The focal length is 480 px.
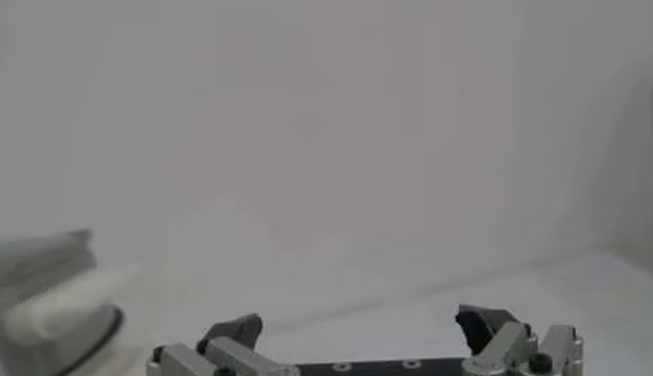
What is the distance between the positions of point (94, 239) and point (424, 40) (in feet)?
1.695

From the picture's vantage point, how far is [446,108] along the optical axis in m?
0.627

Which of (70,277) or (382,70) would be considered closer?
(70,277)

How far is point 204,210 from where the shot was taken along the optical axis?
654mm

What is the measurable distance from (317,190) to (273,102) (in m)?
0.128

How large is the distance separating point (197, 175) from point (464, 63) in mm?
378

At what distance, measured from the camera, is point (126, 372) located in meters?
0.321

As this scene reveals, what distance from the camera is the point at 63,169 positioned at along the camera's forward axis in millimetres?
648

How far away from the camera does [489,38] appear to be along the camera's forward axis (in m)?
0.612

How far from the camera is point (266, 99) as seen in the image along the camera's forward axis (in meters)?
0.628

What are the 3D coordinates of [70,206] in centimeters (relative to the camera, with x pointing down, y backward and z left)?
(2.5, -65.6, 34.8)

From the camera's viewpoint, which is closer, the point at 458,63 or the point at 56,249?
the point at 56,249

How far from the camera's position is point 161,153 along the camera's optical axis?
643mm

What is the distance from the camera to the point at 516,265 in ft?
2.171

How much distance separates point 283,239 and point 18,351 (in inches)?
15.86

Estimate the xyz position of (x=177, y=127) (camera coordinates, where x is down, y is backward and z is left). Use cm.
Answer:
(-7.9, -63.7, 19.6)

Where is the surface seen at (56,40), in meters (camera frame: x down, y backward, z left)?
(-0.188, -0.622, 0.345)

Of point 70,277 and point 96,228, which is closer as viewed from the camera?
point 70,277

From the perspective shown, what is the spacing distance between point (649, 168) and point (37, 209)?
32.83 inches

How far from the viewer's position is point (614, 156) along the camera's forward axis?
636 mm

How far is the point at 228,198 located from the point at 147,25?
9.48 inches
